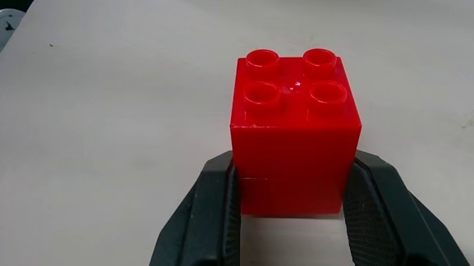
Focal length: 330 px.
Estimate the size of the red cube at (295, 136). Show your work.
Physical span ≈ 4.5 cm
Edge pixels: (294, 58), (297, 215)
Span in pixels = √((297 − 294)² + (215 − 58)²) = 157 px
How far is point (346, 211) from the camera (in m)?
0.087
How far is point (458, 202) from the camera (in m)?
0.104
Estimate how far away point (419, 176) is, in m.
0.108
